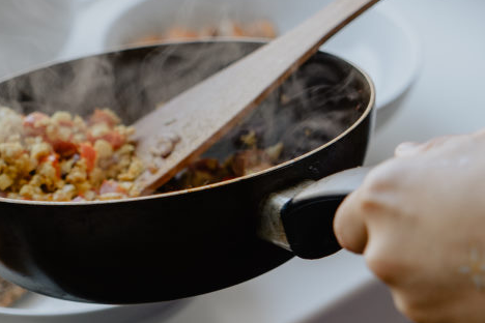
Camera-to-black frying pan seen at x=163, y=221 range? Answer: 22.5 inches
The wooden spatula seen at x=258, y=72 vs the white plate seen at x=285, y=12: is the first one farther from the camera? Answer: No
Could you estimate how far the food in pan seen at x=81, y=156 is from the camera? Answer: 26.1 inches
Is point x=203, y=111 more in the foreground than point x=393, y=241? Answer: No
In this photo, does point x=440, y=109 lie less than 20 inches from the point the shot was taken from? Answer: No
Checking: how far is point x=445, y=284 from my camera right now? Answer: 20.5 inches
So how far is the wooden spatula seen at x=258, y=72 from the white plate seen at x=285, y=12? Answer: 9.7 inches
